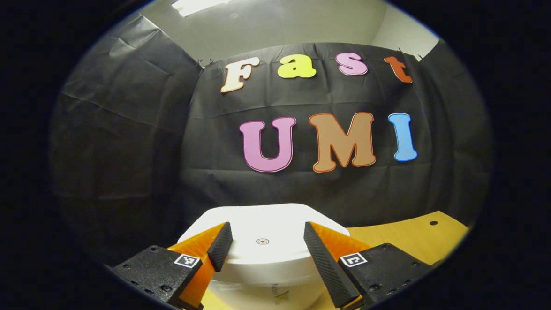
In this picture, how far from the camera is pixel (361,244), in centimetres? about 8.3 centimetres
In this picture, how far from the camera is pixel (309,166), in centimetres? about 64.7 centimetres
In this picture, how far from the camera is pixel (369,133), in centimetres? about 57.7 centimetres
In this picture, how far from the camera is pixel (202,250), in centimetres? about 8.1 centimetres
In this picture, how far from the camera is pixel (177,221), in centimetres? about 67.2 centimetres
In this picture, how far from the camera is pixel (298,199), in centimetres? about 66.4 centimetres
